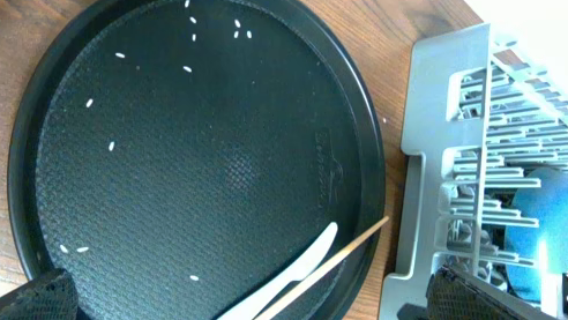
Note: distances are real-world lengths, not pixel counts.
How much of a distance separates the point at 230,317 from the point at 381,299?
20.9 centimetres

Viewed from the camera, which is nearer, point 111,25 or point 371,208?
point 111,25

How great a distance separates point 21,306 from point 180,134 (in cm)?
24.5

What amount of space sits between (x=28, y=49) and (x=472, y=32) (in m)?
0.48

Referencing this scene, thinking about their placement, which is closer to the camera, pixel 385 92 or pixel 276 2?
pixel 276 2

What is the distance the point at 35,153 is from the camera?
239 mm

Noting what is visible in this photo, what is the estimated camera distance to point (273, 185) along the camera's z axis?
0.36m

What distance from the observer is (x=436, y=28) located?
56.5 centimetres

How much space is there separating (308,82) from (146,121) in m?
0.18

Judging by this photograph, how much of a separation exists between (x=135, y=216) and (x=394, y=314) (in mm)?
313

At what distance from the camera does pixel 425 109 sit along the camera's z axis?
491 mm

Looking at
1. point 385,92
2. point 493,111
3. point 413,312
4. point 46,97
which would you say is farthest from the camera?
point 493,111

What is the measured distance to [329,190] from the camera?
1.338 ft

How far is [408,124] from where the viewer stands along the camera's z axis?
50.1cm

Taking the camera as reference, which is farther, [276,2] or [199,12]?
[276,2]

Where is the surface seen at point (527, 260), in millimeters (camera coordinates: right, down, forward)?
(316, 131, 514)

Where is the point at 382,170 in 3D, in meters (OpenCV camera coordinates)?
(0.112, 0.012, 0.441)

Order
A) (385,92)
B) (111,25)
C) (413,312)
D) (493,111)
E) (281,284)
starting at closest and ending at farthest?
1. (111,25)
2. (413,312)
3. (281,284)
4. (385,92)
5. (493,111)

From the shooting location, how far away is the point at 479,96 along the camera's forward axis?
45.1 centimetres

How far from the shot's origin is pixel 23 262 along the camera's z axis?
224 millimetres

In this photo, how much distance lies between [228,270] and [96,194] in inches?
5.12

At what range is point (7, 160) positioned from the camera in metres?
0.23

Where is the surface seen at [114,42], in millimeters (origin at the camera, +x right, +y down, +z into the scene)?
(-130, -91, 277)
